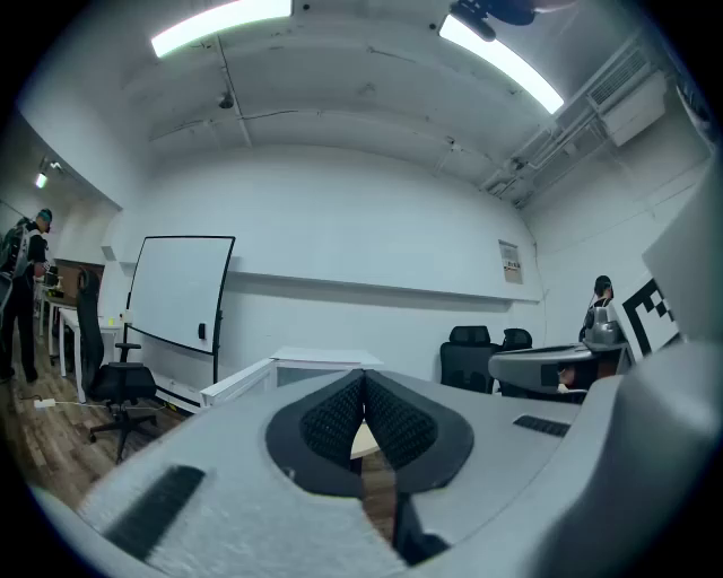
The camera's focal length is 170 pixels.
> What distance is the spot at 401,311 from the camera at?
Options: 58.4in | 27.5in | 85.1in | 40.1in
58.4in
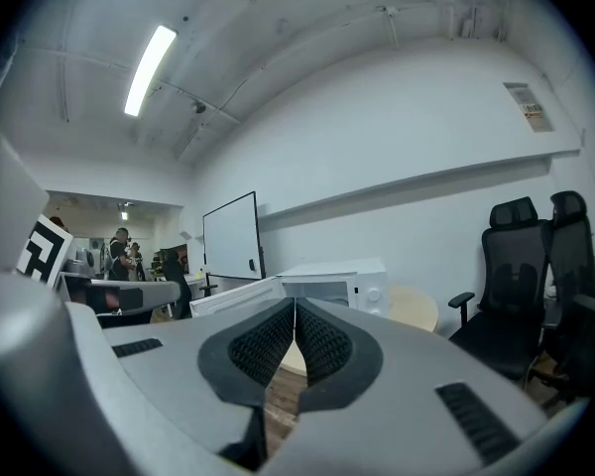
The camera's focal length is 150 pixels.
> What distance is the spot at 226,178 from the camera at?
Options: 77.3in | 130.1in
77.3in
